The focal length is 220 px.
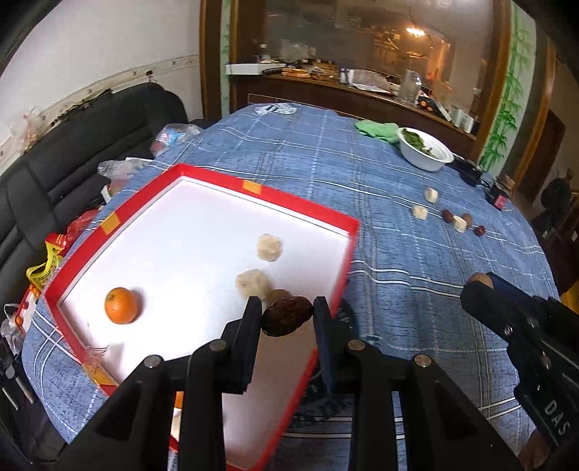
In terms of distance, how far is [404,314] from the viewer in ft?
0.615

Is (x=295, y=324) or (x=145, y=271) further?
(x=145, y=271)

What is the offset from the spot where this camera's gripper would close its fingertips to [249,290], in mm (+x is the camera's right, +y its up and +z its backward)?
(-29, 0, -39)

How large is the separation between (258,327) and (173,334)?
0.102 meters

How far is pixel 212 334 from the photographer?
16.1 cm

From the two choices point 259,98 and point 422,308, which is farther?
point 259,98

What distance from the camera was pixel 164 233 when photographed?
225 millimetres

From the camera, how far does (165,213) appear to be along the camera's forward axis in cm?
24.6

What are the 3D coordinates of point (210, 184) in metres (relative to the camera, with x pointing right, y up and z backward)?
(-0.105, 0.083, -0.284)

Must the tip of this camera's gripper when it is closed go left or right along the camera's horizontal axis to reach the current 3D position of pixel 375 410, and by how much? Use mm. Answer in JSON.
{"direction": "right", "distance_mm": 25}

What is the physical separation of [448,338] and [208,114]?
4.956 feet

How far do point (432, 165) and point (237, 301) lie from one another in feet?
1.534

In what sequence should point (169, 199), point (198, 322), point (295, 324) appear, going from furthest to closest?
point (169, 199) → point (198, 322) → point (295, 324)

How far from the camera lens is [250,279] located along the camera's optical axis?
0.175 m

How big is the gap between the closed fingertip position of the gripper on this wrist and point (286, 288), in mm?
66

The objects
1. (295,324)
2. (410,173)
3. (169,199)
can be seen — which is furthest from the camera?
(410,173)

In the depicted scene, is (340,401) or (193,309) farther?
(193,309)

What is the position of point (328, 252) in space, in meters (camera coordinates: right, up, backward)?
(0.043, -0.007, -0.231)

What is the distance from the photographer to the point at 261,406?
0.129m

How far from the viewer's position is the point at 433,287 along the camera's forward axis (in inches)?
8.29

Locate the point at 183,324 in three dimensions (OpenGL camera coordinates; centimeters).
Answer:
(-8.6, -6.6, -16.3)

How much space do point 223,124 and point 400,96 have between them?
0.710 m

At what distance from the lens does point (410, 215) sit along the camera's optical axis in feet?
0.962

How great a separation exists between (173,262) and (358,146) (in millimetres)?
430

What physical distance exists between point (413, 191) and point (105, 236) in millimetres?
463

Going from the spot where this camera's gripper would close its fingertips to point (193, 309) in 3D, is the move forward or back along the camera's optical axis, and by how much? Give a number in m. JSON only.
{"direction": "forward", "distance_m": 0.042}

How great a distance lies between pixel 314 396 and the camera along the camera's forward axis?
5.50 inches
